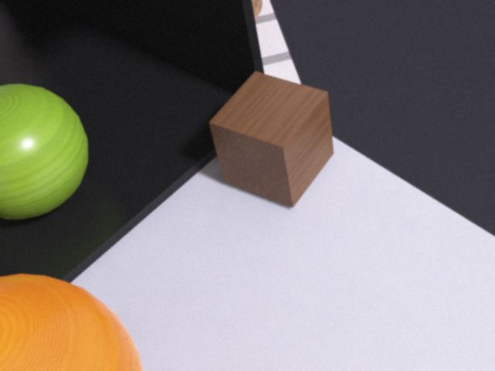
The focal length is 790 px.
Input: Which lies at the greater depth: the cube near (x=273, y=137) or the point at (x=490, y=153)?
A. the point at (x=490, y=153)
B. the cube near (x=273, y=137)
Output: A.
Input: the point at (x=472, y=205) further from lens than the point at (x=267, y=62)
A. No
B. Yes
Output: B.
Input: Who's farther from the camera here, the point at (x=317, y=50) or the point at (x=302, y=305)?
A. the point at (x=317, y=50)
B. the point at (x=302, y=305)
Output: A.
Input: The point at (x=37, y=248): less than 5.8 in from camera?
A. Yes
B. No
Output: B.
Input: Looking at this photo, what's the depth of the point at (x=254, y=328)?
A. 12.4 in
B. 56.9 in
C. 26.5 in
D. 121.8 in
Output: A.
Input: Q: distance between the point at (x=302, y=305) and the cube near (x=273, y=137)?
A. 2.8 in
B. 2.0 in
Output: A.
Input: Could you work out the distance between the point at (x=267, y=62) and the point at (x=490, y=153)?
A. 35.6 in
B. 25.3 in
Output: A.
